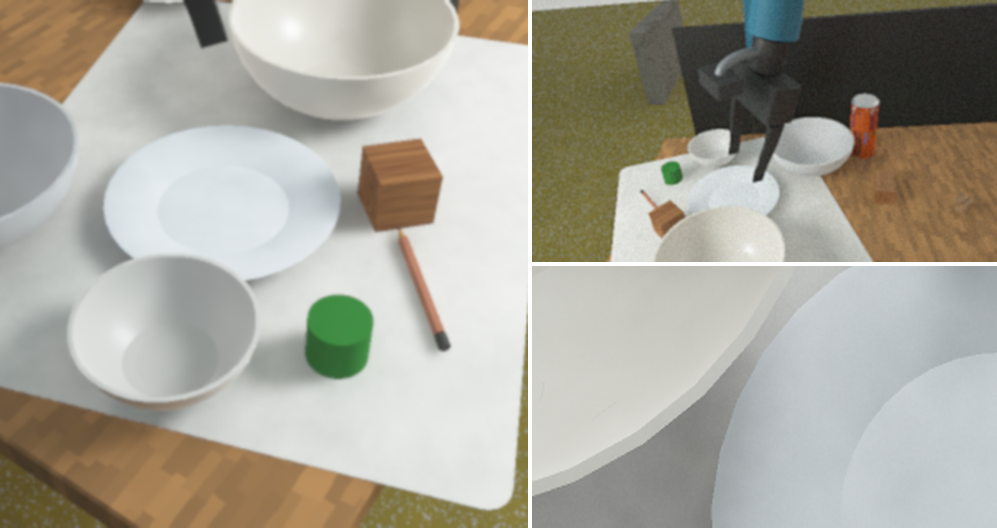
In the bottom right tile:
### Give the 3D distance separating the plate @ (x=996, y=467) and pixel (x=996, y=484). Measure in millimeters. Answer in a sentence.
They're about 5 mm apart.

### Please tell me the depth of pixel (x=787, y=486) as seen from the camera. Measure in millimeters. Answer in a sentence.
I'd say 276 mm.

### What is the direct line distance between pixel (x=787, y=486) and pixel (x=573, y=502) in millimeters? Tell me briefly.
Around 63 mm.

